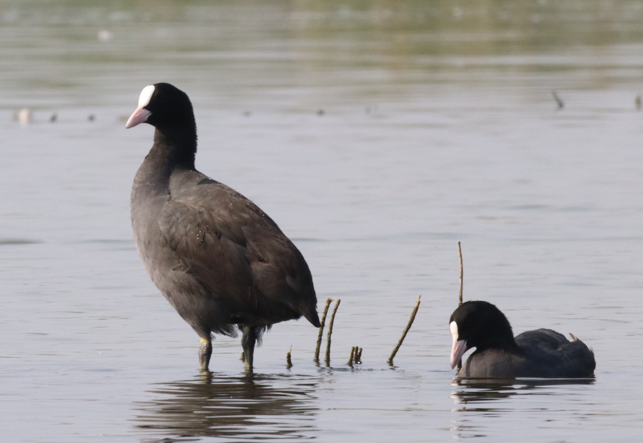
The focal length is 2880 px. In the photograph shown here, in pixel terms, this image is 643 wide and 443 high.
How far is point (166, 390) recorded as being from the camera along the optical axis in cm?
1687

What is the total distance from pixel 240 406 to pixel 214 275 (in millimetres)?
1572

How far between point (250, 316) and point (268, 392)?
813mm

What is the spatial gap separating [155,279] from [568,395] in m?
3.03

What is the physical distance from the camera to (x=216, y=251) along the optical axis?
17.4 m

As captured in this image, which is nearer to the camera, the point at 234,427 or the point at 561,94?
the point at 234,427

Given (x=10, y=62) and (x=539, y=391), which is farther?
(x=10, y=62)

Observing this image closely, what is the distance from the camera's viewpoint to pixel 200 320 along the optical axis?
17.7 m

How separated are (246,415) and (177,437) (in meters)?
1.04

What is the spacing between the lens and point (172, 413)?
1566cm

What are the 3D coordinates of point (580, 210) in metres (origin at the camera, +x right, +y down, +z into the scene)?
(2.65, -0.12, 29.47)

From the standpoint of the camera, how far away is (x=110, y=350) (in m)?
19.0

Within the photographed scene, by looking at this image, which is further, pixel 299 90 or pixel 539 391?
pixel 299 90

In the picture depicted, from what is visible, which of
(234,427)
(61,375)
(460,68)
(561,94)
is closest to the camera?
(234,427)

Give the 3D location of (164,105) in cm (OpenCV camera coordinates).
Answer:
(-104, -77, 1909)

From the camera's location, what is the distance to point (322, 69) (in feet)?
227

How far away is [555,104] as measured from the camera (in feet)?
169

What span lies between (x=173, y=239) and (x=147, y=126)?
3122 centimetres

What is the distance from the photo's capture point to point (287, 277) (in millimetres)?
17125

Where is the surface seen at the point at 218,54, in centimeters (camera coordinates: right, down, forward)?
(-283, -459, 7937)

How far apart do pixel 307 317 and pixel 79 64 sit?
58.1 meters

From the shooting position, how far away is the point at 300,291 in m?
17.1

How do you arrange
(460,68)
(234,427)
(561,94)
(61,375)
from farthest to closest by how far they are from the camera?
(460,68), (561,94), (61,375), (234,427)
